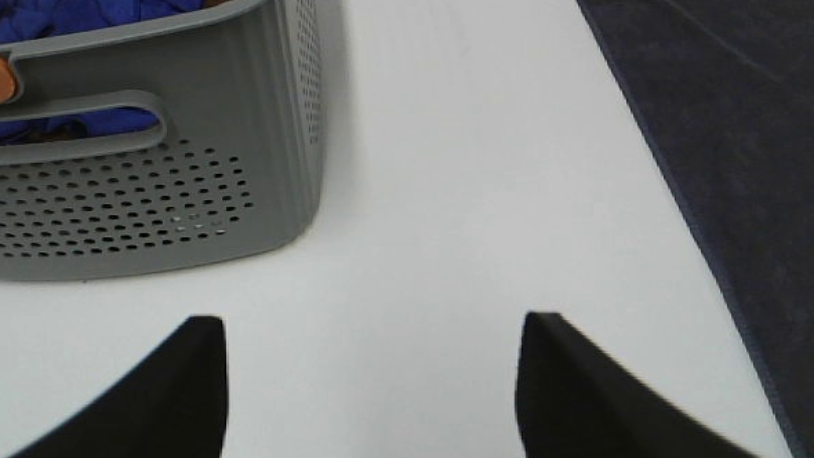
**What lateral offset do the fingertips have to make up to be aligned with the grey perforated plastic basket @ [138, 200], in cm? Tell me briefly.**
12.1 centimeters to the left, approximately.

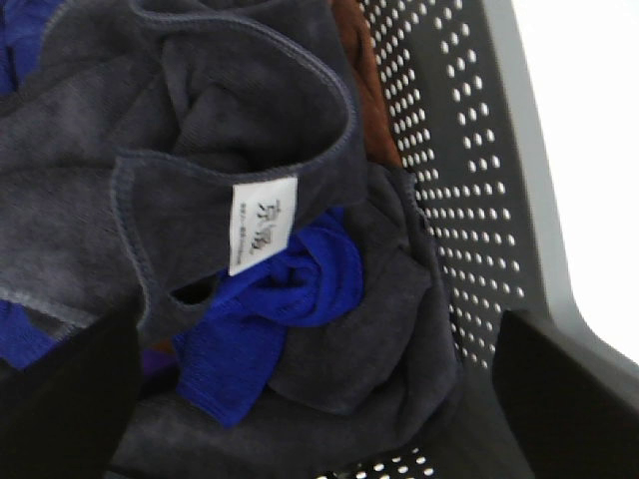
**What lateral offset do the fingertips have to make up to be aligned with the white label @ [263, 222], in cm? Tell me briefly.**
1.9 centimeters to the left, approximately.

